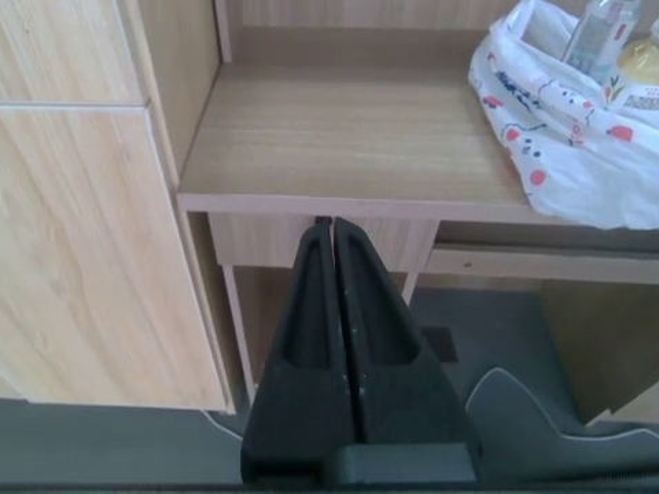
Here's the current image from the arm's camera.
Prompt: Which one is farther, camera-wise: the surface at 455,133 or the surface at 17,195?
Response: The surface at 455,133

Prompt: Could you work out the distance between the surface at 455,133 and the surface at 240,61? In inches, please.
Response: 14.7 inches

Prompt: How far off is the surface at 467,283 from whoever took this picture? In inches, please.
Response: 52.7 inches

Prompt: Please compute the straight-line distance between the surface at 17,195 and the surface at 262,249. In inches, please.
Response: 12.7 inches

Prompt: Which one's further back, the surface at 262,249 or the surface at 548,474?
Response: The surface at 548,474

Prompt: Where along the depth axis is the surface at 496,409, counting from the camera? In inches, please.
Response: 44.4 inches

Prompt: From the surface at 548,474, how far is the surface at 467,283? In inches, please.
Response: 20.1 inches

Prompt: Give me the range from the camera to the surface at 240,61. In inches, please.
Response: 29.7 inches

